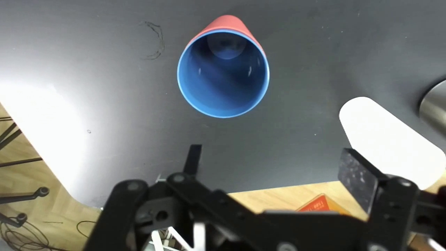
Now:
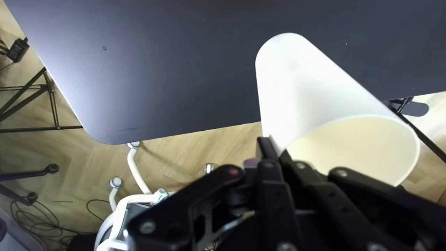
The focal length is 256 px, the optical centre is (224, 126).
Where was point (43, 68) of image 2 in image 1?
hidden
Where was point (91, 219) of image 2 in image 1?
[81, 239]
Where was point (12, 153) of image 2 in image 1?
[2, 176]
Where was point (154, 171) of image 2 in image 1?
hidden
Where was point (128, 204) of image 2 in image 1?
hidden
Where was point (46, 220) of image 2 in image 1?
[36, 240]
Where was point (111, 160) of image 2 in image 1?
hidden
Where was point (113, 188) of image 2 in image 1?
hidden
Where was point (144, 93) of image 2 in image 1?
[127, 167]
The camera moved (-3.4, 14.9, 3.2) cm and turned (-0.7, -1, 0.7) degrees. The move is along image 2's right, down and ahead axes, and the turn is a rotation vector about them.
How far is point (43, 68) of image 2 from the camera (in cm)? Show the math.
In image 1: hidden, so can't triangulate
Depth ≈ 125.7 cm
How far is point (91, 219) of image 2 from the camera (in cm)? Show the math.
In image 1: (81, 239)
Lens distortion: small
Without the rotation = (81, 239) rotated by (0.7, 1, -0.7) degrees = (89, 236)
Parallax in y = 236 - 219 = 17 px
Pixels from centre = 236 - 126 = 110 px
Depth = (focal length × move down - pixels from centre × move ahead) / parallax = (256 × 14.9 - 110 × 3.2) / 17 = (3814.4 - 352) / 17 = 3462.4 / 17 = 203.7 cm
